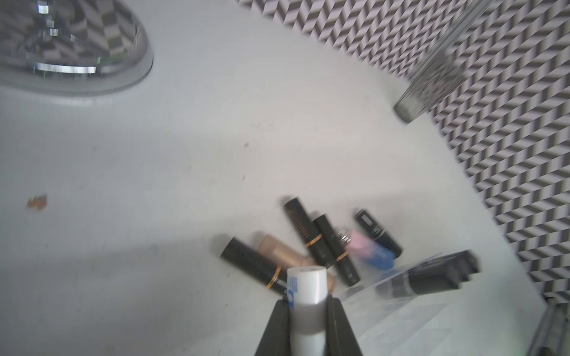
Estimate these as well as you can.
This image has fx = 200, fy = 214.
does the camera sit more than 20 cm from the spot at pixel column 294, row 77 Yes
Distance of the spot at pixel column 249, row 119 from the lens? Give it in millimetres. About 275 mm from the camera.
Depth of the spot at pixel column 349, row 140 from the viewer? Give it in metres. The spot at pixel column 349, row 140 sits about 0.366 m away.
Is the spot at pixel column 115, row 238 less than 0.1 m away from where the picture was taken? No
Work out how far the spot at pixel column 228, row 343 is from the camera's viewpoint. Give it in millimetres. The camera is 158 mm from the spot at pixel column 228, row 343.
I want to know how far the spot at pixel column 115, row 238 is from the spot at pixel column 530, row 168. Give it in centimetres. ~81.1 cm
